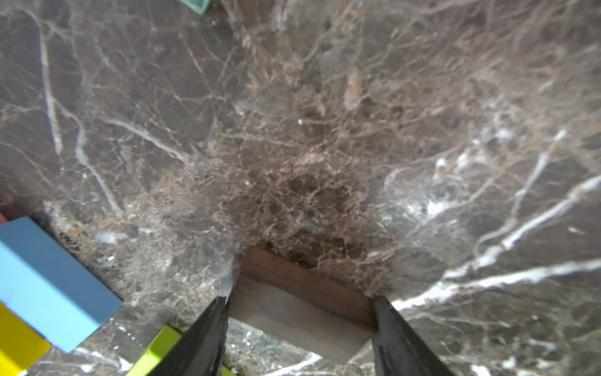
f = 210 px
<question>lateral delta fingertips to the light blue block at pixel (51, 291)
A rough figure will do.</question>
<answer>left: 11 centimeters</answer>
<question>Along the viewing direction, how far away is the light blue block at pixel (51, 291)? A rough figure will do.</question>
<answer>around 10 centimeters</answer>
